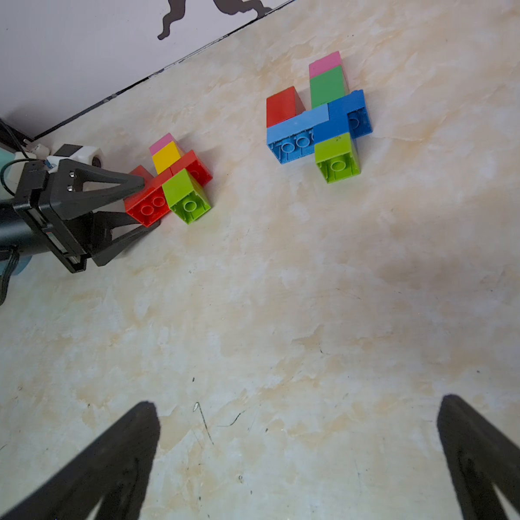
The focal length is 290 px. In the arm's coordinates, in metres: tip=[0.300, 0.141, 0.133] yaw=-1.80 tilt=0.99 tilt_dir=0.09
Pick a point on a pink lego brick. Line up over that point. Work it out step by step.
Pink lego brick: at (166, 139)
Going straight down, the gripper lands at: (379, 409)
Offset right in the picture ≈ -0.217 m
Offset up in the picture ≈ 0.272 m
Picture right, in the arm's axes = (cos(yaw), sin(yaw)) = (cos(-1.80), sin(-1.80)) = (-0.227, -0.974)
Picture up, in the arm's axes = (-sin(yaw), cos(yaw)) = (0.974, -0.227)
Move = offset right · picture right + offset up · picture up = -0.217 · (-0.227, -0.974) + 0.272 · (0.974, -0.227) = (0.314, 0.150) m
Target = tip + move = (0.300, 0.141) + (0.314, 0.150) = (0.614, 0.291) m
Length of the move = √(0.314² + 0.150²) = 0.348 m
Already lined up (within 0.02 m)? 0.348 ≥ 0.02, so no
